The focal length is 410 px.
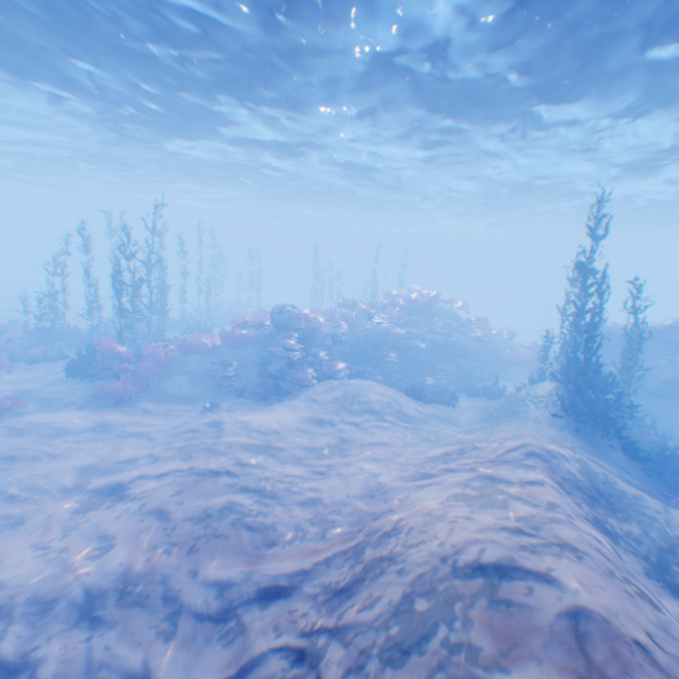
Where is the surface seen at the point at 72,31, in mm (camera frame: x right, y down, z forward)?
(-8550, -9892, 12524)

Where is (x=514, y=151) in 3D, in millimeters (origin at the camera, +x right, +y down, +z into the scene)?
(9512, -10261, 21534)

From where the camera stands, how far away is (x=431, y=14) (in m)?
10.3

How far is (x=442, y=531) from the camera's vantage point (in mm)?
5011

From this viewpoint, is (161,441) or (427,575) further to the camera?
(161,441)

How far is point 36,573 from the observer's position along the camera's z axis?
6.71 m

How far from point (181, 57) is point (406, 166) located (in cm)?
1633

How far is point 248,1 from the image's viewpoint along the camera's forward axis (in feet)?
34.1

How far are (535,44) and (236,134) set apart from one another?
16192 millimetres

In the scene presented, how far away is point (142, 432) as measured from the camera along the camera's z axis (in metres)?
12.9

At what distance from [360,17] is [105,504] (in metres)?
13.5

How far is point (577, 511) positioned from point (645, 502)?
97.2 inches

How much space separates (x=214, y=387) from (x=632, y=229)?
2142 inches

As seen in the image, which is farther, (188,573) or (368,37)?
(368,37)

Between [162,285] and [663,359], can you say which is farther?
[162,285]

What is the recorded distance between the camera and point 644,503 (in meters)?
7.96

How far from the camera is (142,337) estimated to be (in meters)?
23.1

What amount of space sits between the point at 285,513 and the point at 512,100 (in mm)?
16458

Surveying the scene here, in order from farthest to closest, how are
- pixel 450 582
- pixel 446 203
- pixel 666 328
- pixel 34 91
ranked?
pixel 446 203, pixel 666 328, pixel 34 91, pixel 450 582

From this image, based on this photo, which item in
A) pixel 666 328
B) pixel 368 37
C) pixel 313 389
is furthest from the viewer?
pixel 666 328

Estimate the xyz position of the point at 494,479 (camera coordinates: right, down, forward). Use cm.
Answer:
(266, 239, 708)

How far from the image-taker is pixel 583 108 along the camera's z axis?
15.4 meters

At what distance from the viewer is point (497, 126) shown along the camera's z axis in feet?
59.0
